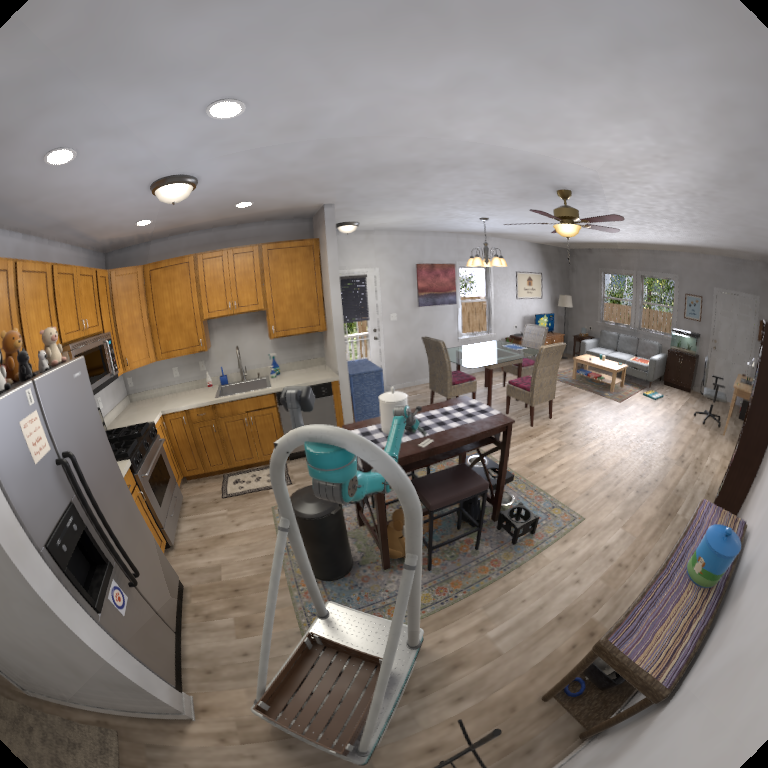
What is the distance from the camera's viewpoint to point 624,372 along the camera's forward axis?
467.7cm

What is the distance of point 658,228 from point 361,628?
527.6 centimetres

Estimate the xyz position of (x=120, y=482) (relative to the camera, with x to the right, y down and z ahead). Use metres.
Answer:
(-1.504, 0.562, 1.297)

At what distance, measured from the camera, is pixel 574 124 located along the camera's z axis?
1.019m

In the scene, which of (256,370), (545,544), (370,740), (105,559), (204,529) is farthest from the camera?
(256,370)

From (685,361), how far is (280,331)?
274.06 inches

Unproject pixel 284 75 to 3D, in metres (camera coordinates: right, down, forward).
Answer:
(-0.370, -1.148, 0.729)

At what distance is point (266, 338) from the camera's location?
11.523 ft

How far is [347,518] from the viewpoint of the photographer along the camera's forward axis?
2510mm

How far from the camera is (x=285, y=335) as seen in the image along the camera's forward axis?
3281 mm

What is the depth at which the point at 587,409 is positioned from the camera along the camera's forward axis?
13.458 ft

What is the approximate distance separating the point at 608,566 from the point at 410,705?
1.635m

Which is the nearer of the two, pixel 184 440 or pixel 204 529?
pixel 204 529

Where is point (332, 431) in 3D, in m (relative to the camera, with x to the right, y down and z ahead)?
(-0.147, 0.136, 0.886)

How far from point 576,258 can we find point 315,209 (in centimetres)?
661.2

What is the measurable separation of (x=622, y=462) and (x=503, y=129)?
3366 mm

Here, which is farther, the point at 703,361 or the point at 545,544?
the point at 703,361

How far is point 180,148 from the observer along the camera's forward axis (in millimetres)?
1059

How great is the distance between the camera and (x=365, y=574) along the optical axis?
1.923 meters

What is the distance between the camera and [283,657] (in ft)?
4.174

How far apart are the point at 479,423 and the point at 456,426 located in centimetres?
16.4

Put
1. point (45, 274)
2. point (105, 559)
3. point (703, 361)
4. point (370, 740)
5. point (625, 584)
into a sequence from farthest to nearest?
point (703, 361) → point (625, 584) → point (45, 274) → point (105, 559) → point (370, 740)
